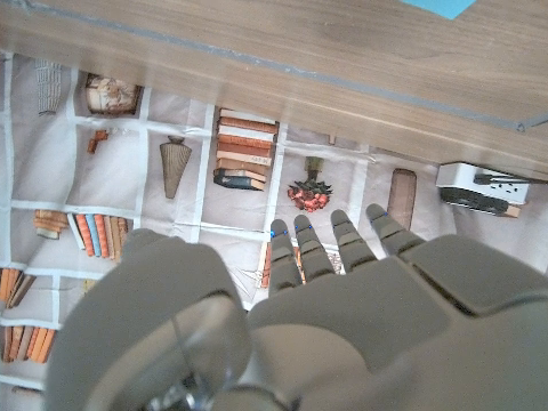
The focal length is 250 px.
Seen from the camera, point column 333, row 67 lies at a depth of 0.28m.
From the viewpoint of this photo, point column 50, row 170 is 0.67m away.
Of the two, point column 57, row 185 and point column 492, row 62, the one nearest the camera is point column 492, row 62.
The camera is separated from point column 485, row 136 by 0.33m.
